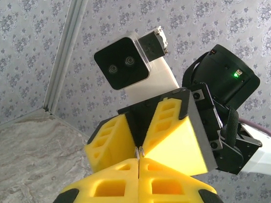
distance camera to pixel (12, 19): 53 centimeters
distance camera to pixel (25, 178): 55 centimeters
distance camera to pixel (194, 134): 11 centimeters
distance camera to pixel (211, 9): 59 centimeters
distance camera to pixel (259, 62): 59 centimeters
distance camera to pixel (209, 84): 22 centimeters
